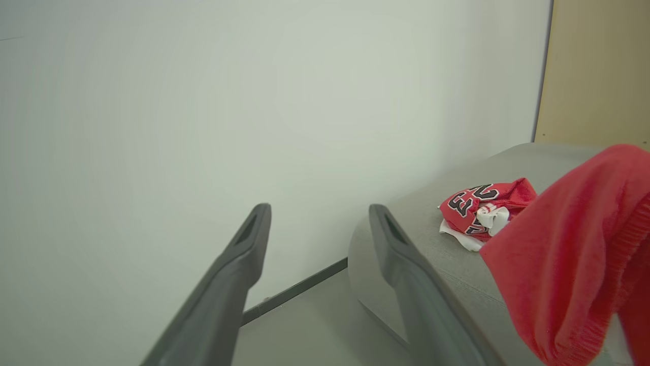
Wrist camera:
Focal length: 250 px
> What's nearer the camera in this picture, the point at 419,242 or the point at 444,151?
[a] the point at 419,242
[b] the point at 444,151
a
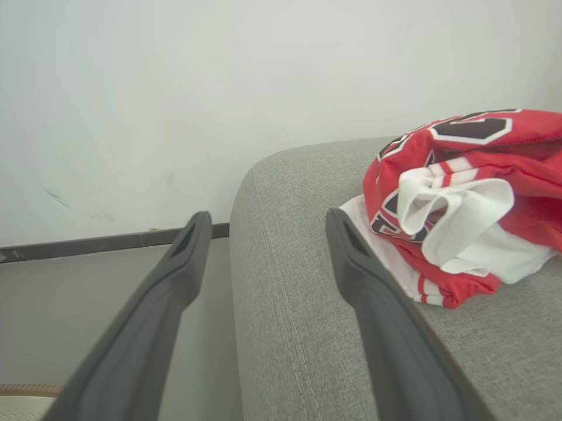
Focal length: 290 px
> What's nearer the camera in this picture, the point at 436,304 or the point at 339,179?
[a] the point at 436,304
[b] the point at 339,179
a
